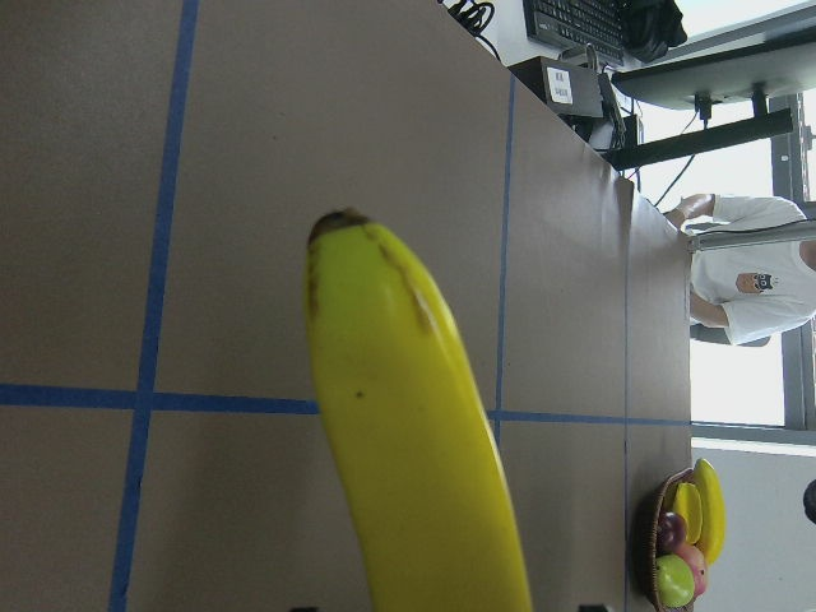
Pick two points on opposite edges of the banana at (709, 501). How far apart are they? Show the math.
True size ≈ 16.8 cm
Opposite edges: (707, 460), (713, 561)
Size in pixels = √((713 - 707)² + (561 - 460)²) = 101 px
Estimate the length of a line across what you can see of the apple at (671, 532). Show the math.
True size ≈ 6.1 cm
Opposite edges: (671, 511), (671, 552)
Size in pixels = 552 - 511 = 41 px
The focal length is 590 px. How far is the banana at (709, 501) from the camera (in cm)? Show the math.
Distance = focal length × true size / size in pixels = 590 × 16.8 / 101 = 98.1 cm
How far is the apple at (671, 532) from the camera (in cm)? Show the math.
Distance = focal length × true size / size in pixels = 590 × 6.1 / 41 = 87.8 cm
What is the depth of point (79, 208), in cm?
31.2
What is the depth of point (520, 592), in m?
0.193
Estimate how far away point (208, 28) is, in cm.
37.8
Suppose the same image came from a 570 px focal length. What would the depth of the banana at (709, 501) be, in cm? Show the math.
Distance = focal length × true size / size in pixels = 570 × 16.8 / 101 = 94.8 cm
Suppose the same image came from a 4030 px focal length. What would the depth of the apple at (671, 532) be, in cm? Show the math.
Distance = focal length × true size / size in pixels = 4030 × 6.1 / 41 = 599.6 cm
